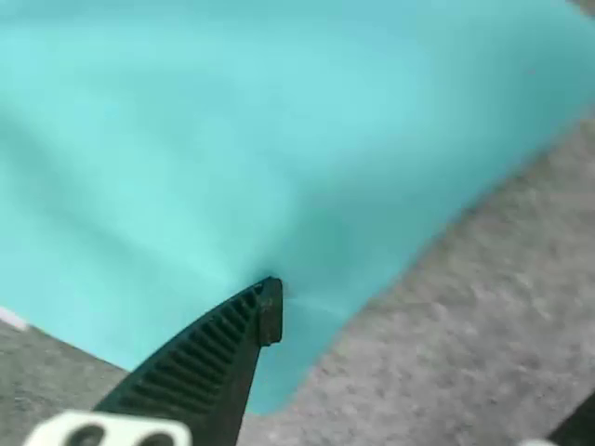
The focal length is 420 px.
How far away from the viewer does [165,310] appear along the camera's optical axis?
151 mm

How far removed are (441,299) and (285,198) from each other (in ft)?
0.238

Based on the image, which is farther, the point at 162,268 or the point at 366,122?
the point at 162,268

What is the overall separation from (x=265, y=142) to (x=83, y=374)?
135mm

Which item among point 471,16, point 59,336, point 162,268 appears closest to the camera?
point 471,16

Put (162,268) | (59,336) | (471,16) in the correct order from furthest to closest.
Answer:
(59,336) > (162,268) > (471,16)

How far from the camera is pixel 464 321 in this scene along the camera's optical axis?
0.161 m

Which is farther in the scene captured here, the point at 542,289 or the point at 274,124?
the point at 542,289

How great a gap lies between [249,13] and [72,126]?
0.059 metres

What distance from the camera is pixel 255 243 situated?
0.441 feet

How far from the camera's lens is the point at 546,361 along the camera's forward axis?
171 millimetres

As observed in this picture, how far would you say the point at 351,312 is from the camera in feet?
0.524

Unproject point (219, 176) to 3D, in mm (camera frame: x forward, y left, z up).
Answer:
(124, 26, 14)

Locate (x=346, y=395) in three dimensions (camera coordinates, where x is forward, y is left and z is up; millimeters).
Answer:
(184, -18, -76)

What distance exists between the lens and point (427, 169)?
0.128 m

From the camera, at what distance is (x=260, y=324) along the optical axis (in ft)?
0.379

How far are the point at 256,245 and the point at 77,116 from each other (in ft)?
0.205

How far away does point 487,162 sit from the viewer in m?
0.129

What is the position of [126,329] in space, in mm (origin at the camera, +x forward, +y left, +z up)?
(161, 69, -41)

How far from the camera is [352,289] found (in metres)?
0.153

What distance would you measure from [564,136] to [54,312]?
0.607 feet

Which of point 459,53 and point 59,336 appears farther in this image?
point 59,336

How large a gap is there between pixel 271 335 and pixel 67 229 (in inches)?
2.92
